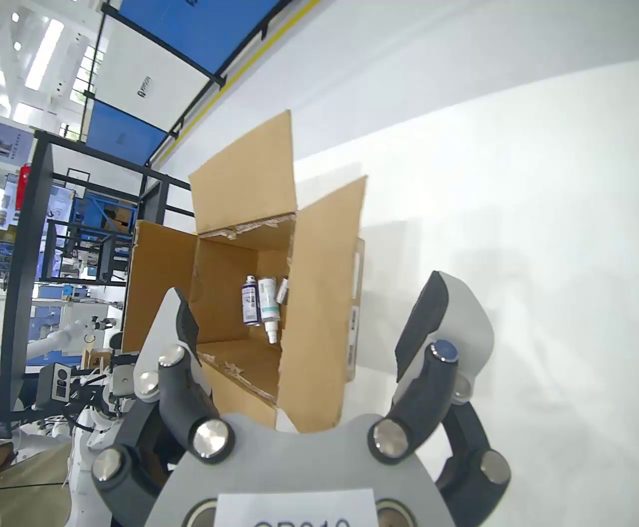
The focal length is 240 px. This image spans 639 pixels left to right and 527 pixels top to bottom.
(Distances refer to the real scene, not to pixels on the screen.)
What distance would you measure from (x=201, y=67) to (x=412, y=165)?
9.724 ft

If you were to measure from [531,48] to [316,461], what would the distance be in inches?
53.55

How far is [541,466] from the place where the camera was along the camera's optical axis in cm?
22.7

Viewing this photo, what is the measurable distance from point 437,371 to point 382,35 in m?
1.76

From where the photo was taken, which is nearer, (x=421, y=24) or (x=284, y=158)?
(x=284, y=158)

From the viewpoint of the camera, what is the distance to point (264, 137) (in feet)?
1.02

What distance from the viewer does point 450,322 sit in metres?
0.08

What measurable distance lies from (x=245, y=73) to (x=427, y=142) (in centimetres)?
258.9

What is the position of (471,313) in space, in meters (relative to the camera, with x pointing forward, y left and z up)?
(0.081, -0.053, -0.017)

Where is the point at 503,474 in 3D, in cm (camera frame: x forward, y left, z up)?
(6.1, -5.2, -5.7)

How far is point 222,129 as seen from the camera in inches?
91.89

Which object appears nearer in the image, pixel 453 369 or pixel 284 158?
pixel 453 369

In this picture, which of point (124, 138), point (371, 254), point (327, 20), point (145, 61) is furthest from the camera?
point (124, 138)

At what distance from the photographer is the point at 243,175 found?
35.3 centimetres

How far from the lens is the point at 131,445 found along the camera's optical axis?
0.07 m

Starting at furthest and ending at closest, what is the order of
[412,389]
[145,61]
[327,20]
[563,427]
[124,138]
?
1. [124,138]
2. [145,61]
3. [327,20]
4. [563,427]
5. [412,389]

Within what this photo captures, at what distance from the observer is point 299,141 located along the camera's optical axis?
1569 millimetres

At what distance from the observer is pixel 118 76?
95.18 inches

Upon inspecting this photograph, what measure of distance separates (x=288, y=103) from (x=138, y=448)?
2.04m

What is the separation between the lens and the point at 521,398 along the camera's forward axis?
0.822ft

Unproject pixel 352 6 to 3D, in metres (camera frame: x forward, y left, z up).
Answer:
(1.409, -0.257, 1.636)

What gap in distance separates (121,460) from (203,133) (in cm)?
317.5

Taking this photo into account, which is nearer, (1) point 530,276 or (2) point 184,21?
(1) point 530,276
